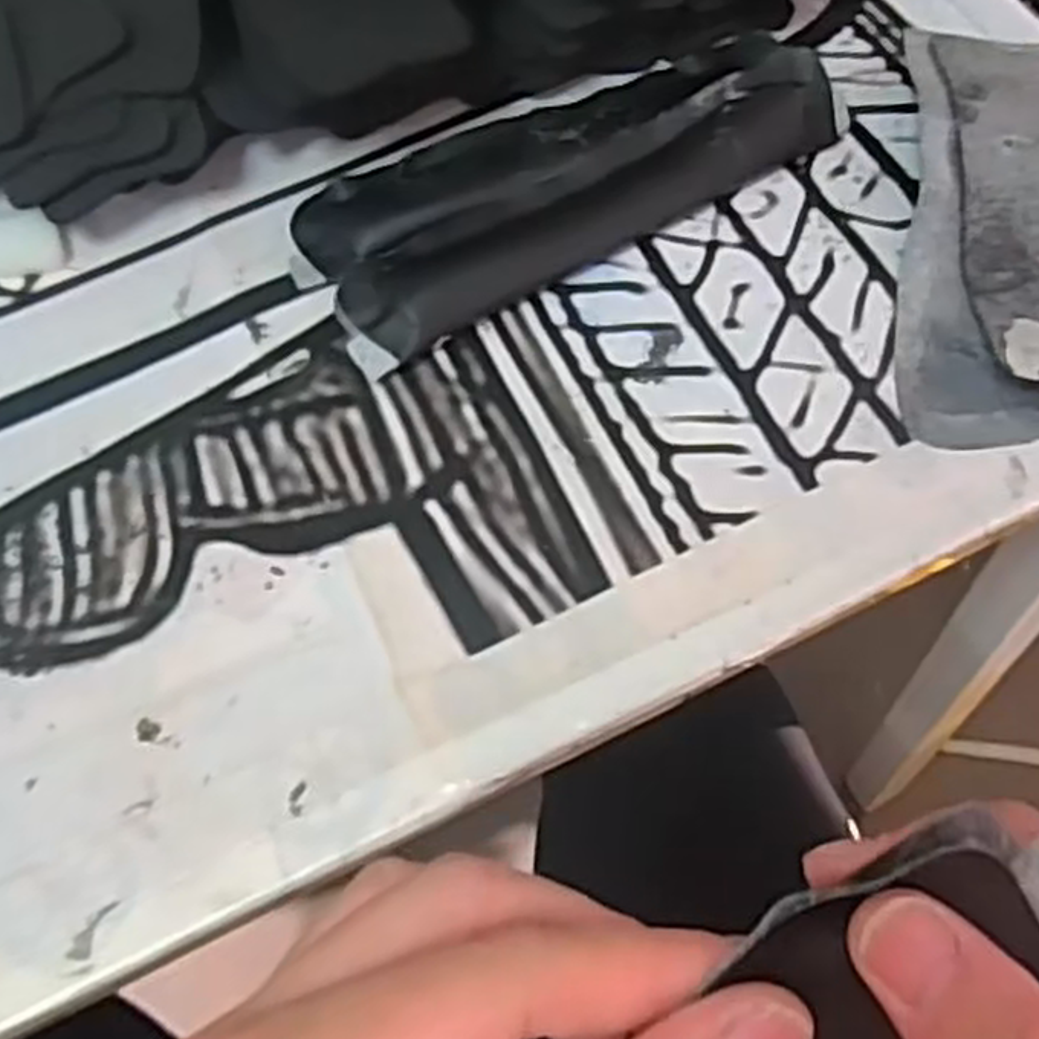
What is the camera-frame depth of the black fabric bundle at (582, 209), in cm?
47.1
